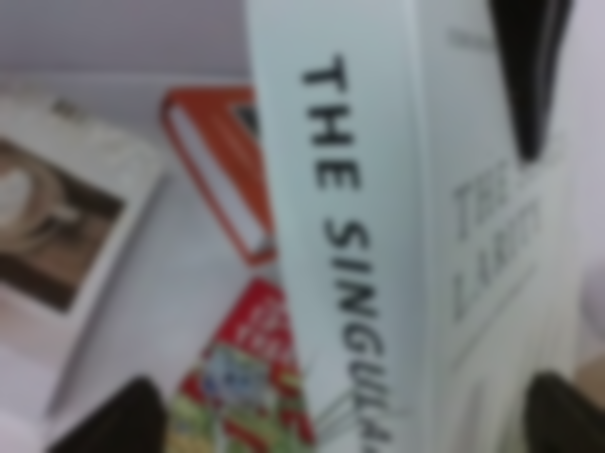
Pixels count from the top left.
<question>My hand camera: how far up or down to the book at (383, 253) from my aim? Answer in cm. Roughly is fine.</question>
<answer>4 cm up</answer>
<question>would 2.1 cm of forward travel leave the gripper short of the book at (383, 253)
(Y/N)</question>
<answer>N</answer>
